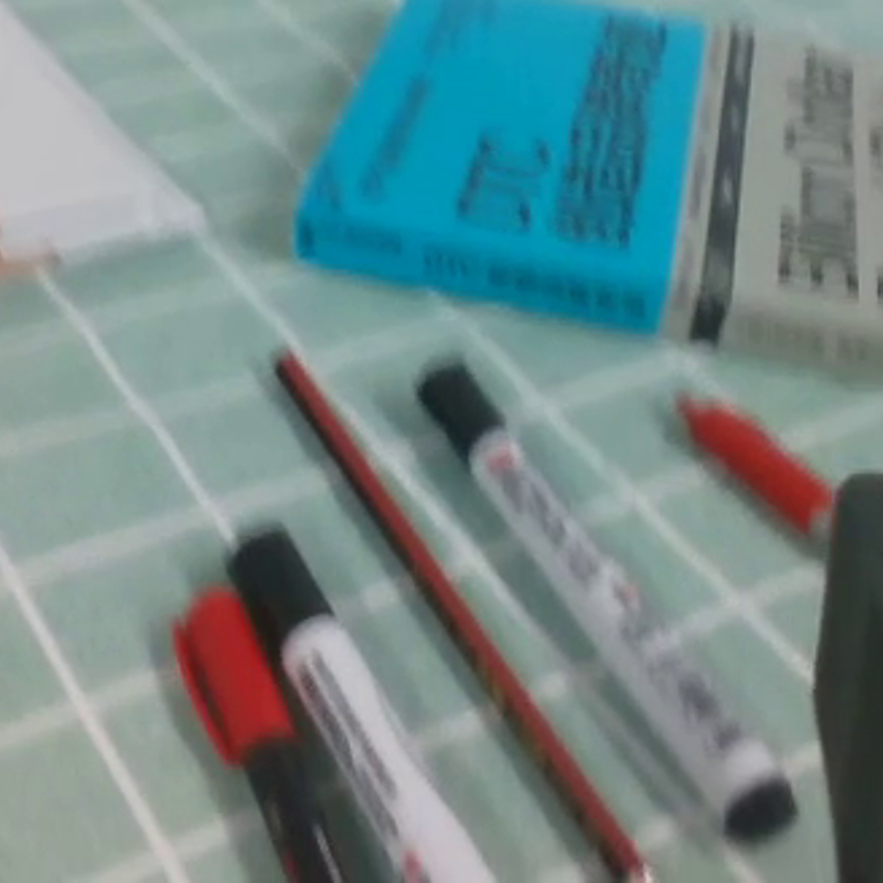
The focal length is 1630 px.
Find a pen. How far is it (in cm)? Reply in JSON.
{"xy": [741, 782], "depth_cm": 32.5}
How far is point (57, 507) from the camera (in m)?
0.382
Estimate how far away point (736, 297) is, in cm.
45.6
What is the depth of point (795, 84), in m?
0.572
